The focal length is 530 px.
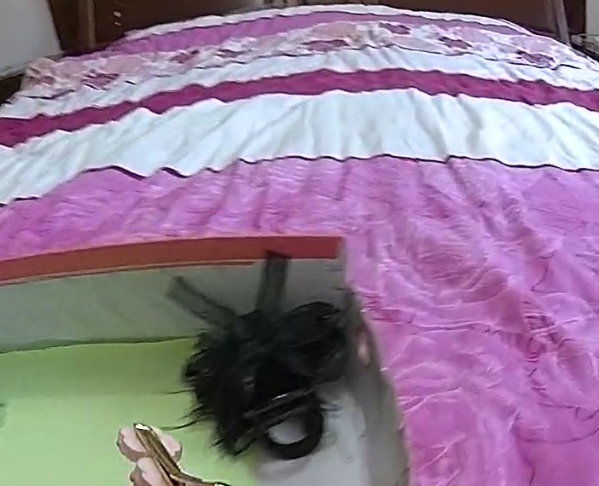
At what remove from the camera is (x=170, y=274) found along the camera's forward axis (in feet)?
0.794

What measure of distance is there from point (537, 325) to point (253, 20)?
54.25 inches

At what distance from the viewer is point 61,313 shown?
0.258m

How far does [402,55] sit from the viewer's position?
104.8cm

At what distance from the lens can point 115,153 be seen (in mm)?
601

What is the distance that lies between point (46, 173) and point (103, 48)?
3.636 ft

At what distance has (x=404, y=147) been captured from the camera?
56.7 centimetres

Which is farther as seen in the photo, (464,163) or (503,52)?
(503,52)

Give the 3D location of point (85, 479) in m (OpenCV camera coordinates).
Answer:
(-0.101, 0.111, 0.215)

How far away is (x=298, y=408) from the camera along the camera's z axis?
21.8cm

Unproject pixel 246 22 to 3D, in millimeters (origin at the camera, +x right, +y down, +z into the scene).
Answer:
(-123, -656, 1445)

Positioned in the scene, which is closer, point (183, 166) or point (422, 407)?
point (422, 407)

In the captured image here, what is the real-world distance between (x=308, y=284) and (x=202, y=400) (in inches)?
3.05

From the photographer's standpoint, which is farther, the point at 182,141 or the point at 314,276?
the point at 182,141

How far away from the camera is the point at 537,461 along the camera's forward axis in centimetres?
21.0

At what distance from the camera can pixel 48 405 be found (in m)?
0.258

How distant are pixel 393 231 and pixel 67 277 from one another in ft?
0.770
